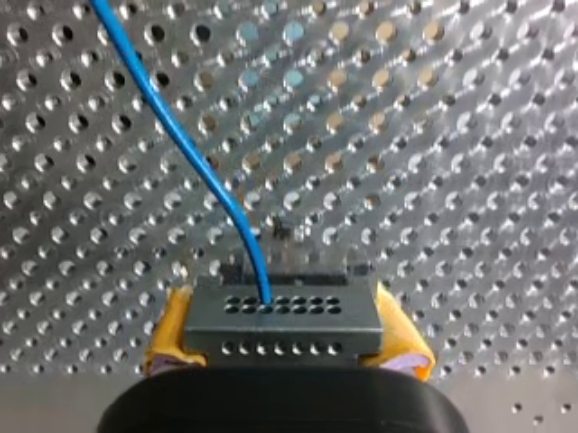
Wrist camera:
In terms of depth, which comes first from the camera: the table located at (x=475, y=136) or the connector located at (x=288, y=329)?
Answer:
connector
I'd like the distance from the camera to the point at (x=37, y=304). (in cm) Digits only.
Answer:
30.0
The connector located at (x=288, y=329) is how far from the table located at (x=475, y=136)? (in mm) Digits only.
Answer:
183
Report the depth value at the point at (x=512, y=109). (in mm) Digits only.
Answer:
254
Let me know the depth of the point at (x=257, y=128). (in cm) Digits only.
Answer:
25.7
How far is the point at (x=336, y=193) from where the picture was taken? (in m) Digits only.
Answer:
0.272
